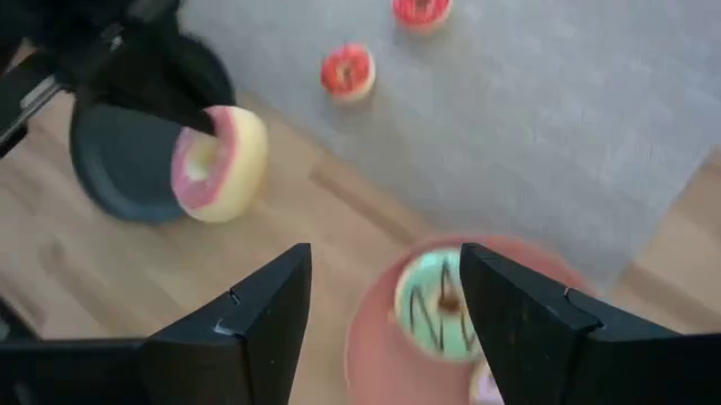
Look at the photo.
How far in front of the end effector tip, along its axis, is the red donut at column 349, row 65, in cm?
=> 24.2 cm
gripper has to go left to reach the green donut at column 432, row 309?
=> nope
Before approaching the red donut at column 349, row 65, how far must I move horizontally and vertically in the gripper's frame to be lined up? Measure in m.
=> left by 0.020 m / up by 0.055 m
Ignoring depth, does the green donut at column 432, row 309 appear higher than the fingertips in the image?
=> nope
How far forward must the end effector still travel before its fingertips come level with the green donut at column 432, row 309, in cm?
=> 12.5 cm
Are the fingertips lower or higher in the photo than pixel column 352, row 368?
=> higher
